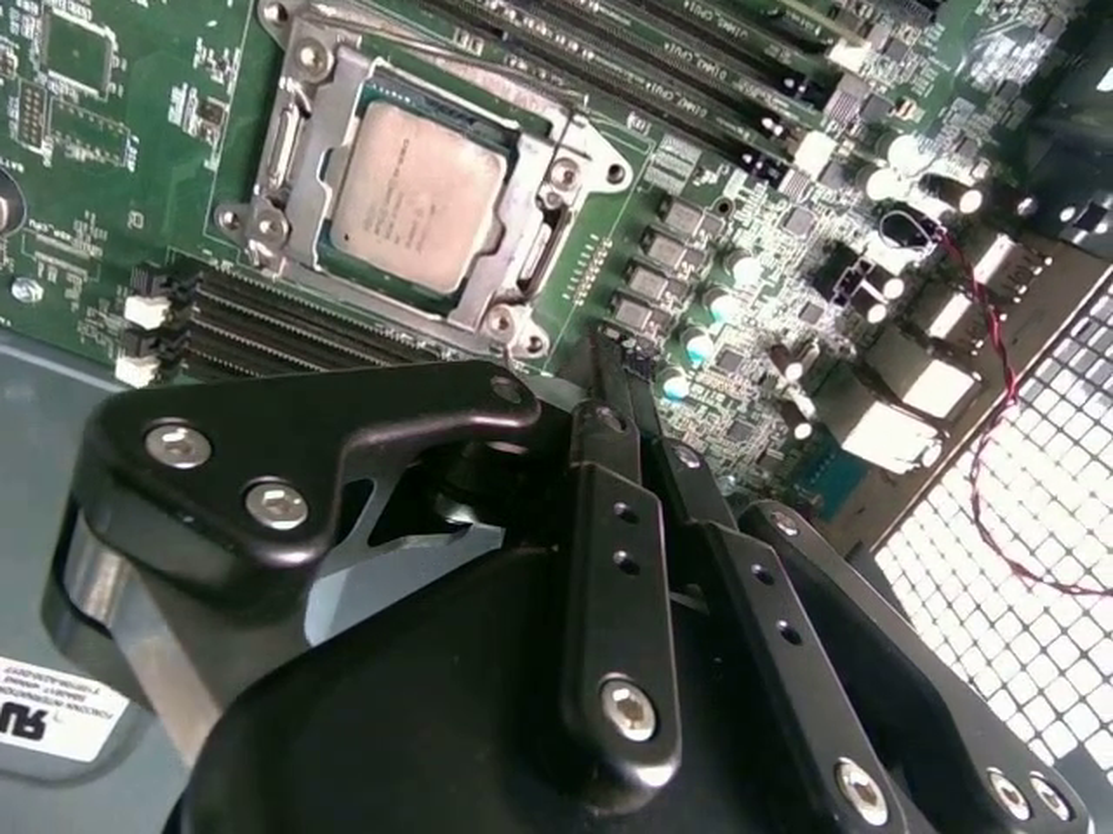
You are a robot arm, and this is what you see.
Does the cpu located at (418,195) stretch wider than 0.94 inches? yes
